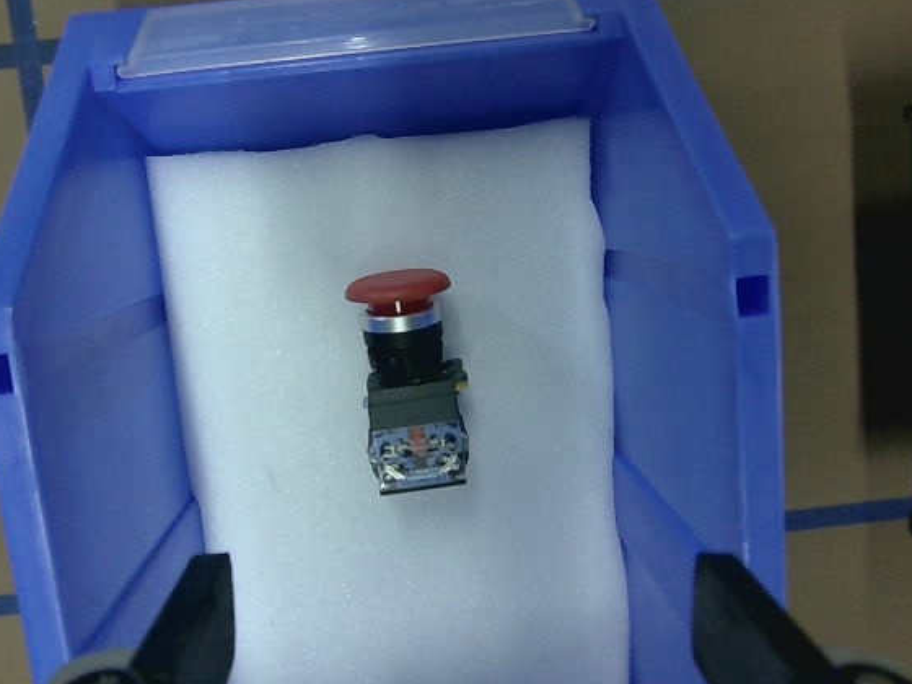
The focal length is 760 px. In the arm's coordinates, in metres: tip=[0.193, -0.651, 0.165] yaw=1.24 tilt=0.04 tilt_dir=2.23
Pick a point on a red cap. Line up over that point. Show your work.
Red cap: at (394, 293)
Spot straight below the gripper: (442, 431)
Offset right in the image ≈ -0.015 m
Offset up in the image ≈ 0.051 m
Image right, in the arm's axes = (cos(yaw), sin(yaw)) = (cos(1.24), sin(1.24)) = (0.325, 0.946)
Image up, in the arm's axes = (-sin(yaw), cos(yaw)) = (-0.946, 0.325)
Move = offset right × image right + offset up × image up = -0.015 × (0.325, 0.946) + 0.051 × (-0.946, 0.325) = (-0.053, 0.002) m
New position = tip + move = (0.193, -0.651) + (-0.053, 0.002) = (0.140, -0.649) m
Length of the move = √((-0.053)² + 0.002²) = 0.053 m
Lined up before the move (within 0.02 m)? 0.053 ≥ 0.02, so no
